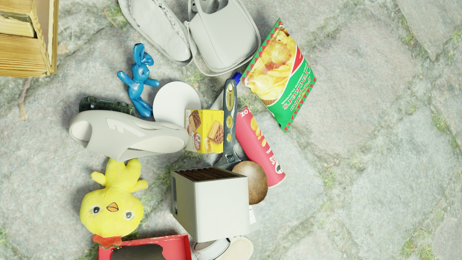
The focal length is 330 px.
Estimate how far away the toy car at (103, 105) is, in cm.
76.0
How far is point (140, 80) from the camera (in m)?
0.743
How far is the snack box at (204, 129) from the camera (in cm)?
81.9
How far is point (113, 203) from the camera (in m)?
0.704
